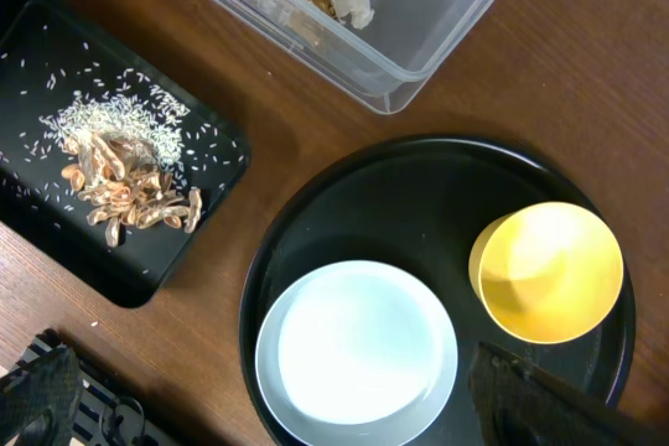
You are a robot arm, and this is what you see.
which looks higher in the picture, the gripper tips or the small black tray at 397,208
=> the small black tray at 397,208
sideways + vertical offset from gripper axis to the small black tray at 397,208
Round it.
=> 11 cm to the right, 8 cm down
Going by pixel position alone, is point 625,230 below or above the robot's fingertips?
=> above
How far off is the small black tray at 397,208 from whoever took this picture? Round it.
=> about 38 cm
